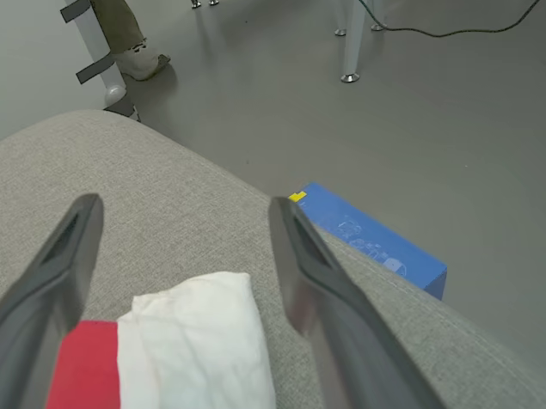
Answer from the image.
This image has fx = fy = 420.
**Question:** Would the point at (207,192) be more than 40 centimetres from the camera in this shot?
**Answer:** no

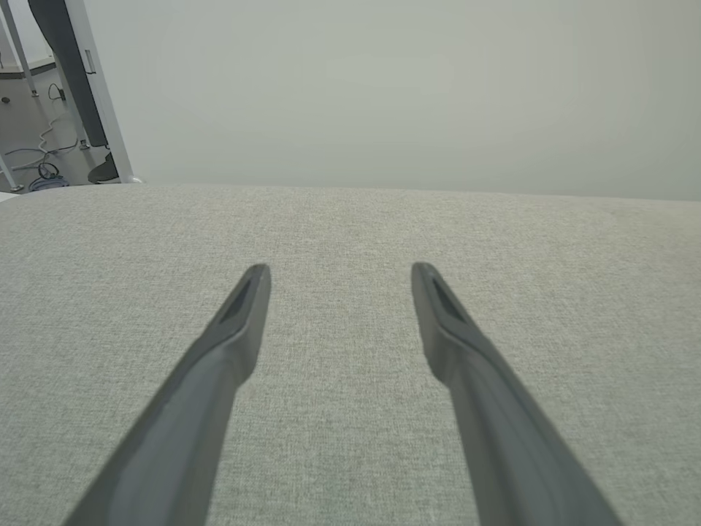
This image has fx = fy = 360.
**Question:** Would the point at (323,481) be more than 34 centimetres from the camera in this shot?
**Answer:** no

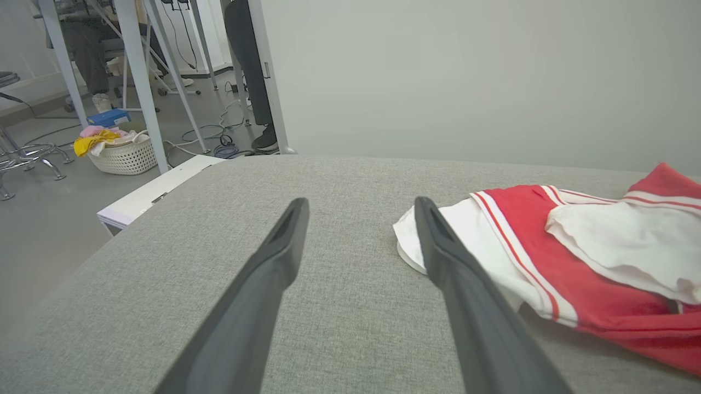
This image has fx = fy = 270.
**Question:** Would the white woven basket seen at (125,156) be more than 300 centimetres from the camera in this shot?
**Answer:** no

